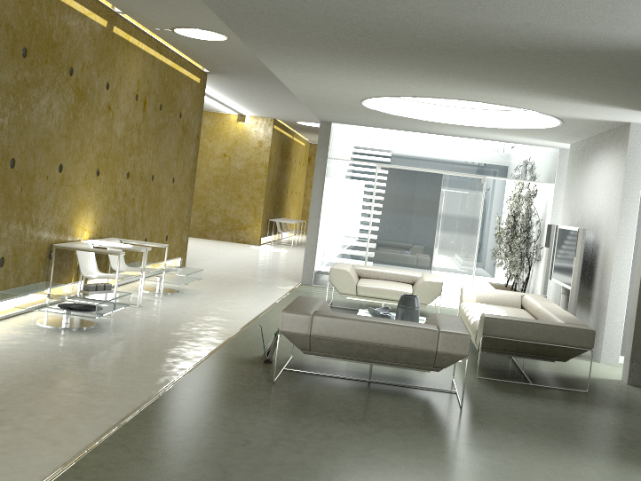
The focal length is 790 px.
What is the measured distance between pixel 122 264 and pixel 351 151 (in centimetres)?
475

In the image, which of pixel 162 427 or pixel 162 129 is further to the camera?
pixel 162 129

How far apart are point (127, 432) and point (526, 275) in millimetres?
10765

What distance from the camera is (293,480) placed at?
4.16 metres

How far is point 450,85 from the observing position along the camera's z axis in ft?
24.8

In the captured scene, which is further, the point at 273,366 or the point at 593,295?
the point at 593,295

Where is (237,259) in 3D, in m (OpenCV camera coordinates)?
(-1.67, 0.38, 15.94)

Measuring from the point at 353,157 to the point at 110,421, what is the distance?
28.3 feet

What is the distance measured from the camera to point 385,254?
1284 centimetres

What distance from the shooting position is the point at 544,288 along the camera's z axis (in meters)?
11.3

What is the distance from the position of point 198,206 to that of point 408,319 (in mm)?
12712

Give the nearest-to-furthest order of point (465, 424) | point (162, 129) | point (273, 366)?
point (465, 424) < point (273, 366) < point (162, 129)

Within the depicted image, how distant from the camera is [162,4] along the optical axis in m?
8.35

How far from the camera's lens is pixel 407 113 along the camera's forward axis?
10.7m

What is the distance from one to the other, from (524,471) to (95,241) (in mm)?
5882

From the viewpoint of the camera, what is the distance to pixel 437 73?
6968mm

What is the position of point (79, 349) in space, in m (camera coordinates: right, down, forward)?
(-1.98, 0.89, 6.58)

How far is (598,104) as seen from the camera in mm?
7587

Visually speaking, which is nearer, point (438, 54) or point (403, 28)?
point (403, 28)

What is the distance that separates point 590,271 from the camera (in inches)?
378

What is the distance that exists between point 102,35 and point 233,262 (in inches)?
280

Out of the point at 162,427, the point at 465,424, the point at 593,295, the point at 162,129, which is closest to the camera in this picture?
the point at 162,427

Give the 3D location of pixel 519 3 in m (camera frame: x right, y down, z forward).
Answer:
(1.12, -1.34, 4.35)
